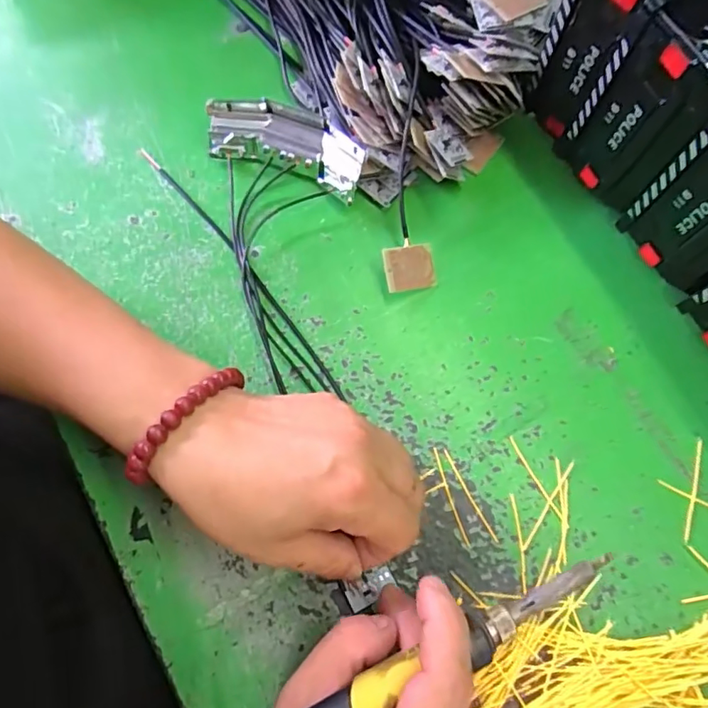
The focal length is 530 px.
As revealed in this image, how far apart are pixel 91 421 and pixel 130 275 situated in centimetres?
12.4

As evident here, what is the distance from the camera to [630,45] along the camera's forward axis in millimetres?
245

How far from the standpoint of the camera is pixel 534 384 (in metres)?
0.301

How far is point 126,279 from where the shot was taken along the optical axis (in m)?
0.314

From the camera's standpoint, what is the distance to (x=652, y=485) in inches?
11.31

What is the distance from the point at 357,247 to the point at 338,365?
0.241ft

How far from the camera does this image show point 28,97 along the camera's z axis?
1.155 ft

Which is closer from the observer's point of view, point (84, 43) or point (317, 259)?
point (317, 259)

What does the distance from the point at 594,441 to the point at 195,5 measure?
38.9 centimetres

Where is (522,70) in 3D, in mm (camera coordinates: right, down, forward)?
(95, -161, 303)

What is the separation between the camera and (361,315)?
30.9 cm

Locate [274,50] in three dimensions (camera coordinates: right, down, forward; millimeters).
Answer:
(-53, -203, 357)

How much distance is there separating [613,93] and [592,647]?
273 mm

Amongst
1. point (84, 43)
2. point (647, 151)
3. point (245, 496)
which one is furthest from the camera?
point (84, 43)

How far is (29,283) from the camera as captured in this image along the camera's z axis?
23.6cm

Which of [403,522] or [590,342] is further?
[590,342]

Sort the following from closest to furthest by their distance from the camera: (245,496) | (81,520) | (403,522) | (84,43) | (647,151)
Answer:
(245,496), (403,522), (647,151), (81,520), (84,43)

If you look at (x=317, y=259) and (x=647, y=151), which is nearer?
(x=647, y=151)

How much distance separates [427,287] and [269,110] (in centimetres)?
14.2

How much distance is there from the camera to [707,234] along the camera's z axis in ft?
0.855

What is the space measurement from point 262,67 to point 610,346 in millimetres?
283

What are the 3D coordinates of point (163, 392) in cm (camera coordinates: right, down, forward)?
(-7.9, 1.6, 22.2)

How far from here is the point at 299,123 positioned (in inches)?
12.68
